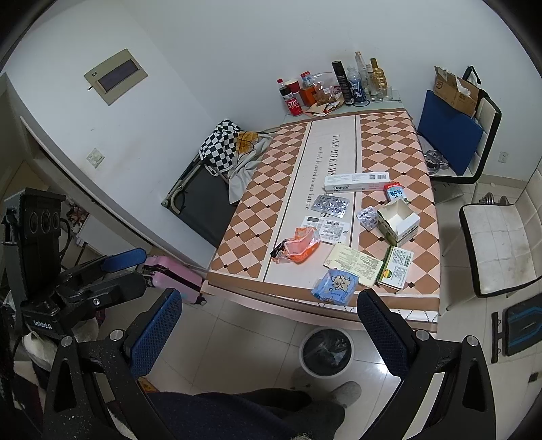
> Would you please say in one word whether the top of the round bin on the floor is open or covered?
Open
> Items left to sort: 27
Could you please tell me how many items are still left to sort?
27 items
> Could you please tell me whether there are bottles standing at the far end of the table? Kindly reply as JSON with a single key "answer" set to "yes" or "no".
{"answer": "yes"}
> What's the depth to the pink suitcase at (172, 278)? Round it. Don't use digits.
Fifty-two inches
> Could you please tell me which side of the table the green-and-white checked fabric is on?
The checked fabric is black and white rather than green and white, and it is to the left of the table.
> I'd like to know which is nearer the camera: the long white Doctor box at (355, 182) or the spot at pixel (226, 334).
The long white Doctor box at (355, 182)
